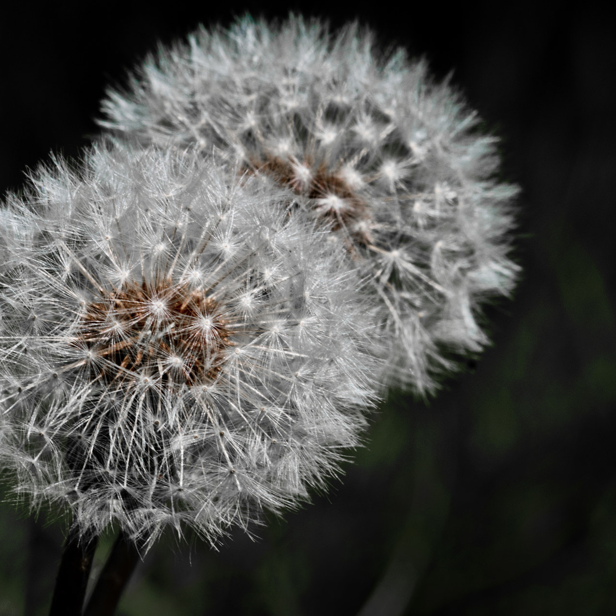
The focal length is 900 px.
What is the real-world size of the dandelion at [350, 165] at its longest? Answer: 0.049 m.
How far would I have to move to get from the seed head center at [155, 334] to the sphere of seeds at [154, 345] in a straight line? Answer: 0.001 m.
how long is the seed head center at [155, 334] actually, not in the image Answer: 0.014 m.
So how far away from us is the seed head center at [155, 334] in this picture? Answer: 0.083 m.
